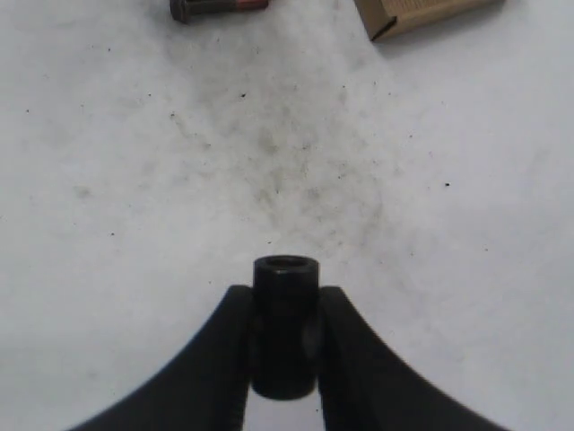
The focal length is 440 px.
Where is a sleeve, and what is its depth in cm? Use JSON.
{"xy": [285, 355], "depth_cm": 10.6}
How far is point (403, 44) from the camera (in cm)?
37.1
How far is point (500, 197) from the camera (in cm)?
37.6
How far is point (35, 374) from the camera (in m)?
0.283
